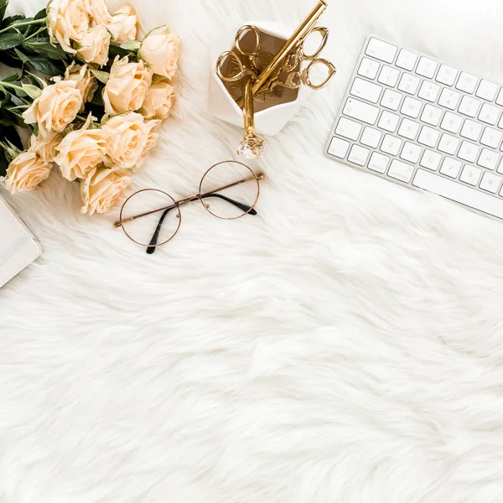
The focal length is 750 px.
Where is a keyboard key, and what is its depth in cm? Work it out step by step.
Position in the image: (360, 111)
Edges: (344, 106), (376, 116)
Span in the image = sqrt((376 - 344)**2 + (116 - 106)**2) = 34 px
Real span ~ 3.0 cm
Distance from the camera = focal length * real span / span in the image = 750 * 3.0 / 34 = 66.2 cm
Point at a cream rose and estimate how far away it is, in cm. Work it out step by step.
Position in the image: (81, 152)
Edges: (62, 173), (101, 130)
Span in the image = sqrt((101 - 62)**2 + (173 - 130)**2) = 58 px
Real span ~ 4.7 cm
Distance from the camera = focal length * real span / span in the image = 750 * 4.7 / 58 = 60.8 cm
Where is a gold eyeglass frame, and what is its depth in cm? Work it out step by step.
Position in the image: (189, 200)
Edges: (116, 227), (263, 177)
Span in the image = sqrt((263 - 116)**2 + (227 - 177)**2) = 155 px
Real span ~ 14.2 cm
Distance from the camera = focal length * real span / span in the image = 750 * 14.2 / 155 = 68.7 cm
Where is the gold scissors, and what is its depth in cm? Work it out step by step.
Position in the image: (296, 60)
Edges: (269, 89), (329, 32)
Span in the image = sqrt((329 - 269)**2 + (89 - 32)**2) = 83 px
Real span ~ 6.7 cm
Distance from the camera = focal length * real span / span in the image = 750 * 6.7 / 83 = 60.5 cm
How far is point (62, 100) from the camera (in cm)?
58.9
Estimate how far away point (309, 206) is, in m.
0.686
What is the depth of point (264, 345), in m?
0.689
